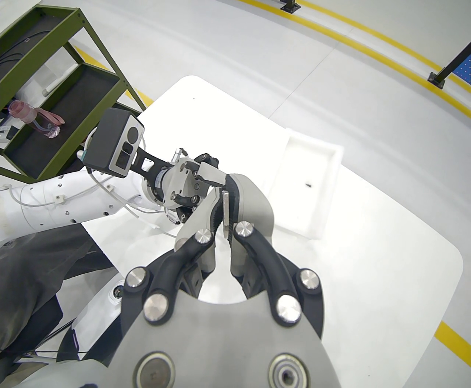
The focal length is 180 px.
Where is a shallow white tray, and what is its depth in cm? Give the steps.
Position in the image: (312, 177)
Edges: (269, 175), (332, 194)
Size in the image = √((332 - 269)² + (194 - 175)²) = 66 px
Actual size ≈ 16.5 cm
Depth = focal length × actual size / size in the image = 180 × 16.5 / 66 = 45.0 cm
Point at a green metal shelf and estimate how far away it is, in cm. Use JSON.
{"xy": [74, 74], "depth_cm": 90.5}
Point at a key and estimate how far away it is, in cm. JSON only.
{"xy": [224, 212], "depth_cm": 11.6}
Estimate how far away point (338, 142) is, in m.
1.183
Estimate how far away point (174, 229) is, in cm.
46.2
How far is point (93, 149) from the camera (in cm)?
18.2
